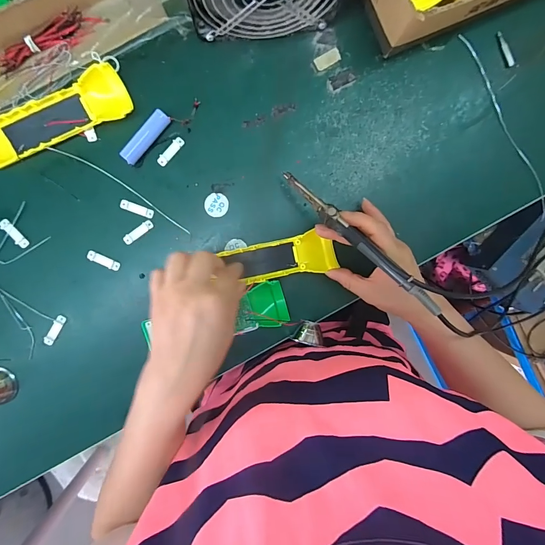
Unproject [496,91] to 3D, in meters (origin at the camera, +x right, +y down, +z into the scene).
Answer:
(0.266, -0.215, 0.400)

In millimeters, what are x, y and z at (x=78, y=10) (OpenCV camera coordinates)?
(-203, -275, 353)

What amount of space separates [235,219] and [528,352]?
618 millimetres

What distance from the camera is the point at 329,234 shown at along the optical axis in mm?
350

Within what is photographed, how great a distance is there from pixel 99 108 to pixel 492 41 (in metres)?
0.455

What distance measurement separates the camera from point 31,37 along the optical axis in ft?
1.146

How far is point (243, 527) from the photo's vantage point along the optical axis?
0.215 meters

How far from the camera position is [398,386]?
10.92 inches

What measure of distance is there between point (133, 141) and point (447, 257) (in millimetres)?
782

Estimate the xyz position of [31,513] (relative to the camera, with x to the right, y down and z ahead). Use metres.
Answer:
(-0.919, 0.921, 1.287)

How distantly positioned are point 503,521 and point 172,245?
1.210 feet

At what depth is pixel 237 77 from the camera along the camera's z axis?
15.07 inches

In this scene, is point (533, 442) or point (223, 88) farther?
point (223, 88)

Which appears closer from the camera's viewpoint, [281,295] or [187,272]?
[187,272]

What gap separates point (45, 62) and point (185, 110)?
15.5 centimetres

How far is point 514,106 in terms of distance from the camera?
15.75 inches

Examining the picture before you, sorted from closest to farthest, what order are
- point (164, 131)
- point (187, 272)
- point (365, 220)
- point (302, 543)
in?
point (302, 543), point (187, 272), point (365, 220), point (164, 131)

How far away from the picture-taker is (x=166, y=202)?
15.38 inches

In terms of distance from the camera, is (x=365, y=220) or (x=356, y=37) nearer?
(x=365, y=220)

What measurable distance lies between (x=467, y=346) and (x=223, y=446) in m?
0.275

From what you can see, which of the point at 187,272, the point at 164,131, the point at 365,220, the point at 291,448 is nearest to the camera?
the point at 291,448

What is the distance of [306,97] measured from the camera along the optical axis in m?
0.390

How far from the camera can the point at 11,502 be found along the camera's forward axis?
1.225 m
